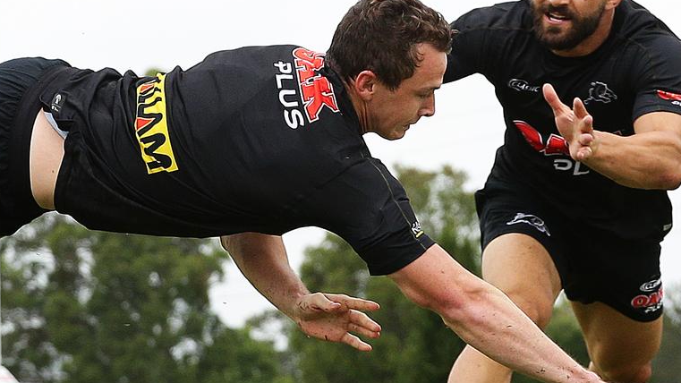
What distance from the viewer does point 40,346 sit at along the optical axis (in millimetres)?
40130

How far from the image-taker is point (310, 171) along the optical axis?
381cm

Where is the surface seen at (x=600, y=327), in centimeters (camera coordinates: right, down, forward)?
(120, 63, 592)

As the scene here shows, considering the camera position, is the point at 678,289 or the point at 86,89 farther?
the point at 678,289

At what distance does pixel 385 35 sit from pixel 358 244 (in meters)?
0.65

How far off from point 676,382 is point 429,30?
35.6 m

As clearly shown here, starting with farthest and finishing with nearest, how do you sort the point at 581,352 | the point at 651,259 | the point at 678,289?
1. the point at 678,289
2. the point at 581,352
3. the point at 651,259

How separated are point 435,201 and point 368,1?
150 feet

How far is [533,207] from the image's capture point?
554 centimetres

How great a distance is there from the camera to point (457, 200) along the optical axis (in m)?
49.6

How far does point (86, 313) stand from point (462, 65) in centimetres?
3546

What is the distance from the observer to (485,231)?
18.6 feet

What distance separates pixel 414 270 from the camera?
3.84 meters

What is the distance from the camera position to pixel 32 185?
424 cm

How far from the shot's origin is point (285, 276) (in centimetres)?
480

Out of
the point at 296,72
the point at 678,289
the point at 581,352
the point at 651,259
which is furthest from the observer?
the point at 678,289

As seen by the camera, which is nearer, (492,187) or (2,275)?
(492,187)

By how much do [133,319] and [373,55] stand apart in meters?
35.9

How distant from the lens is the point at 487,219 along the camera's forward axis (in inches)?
224

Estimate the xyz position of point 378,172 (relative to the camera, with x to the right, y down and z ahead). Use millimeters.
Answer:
(114, -58, 3874)

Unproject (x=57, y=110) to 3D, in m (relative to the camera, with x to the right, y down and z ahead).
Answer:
(-0.95, -0.27, 4.21)

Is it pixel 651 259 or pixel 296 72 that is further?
pixel 651 259

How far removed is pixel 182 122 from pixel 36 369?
123 feet
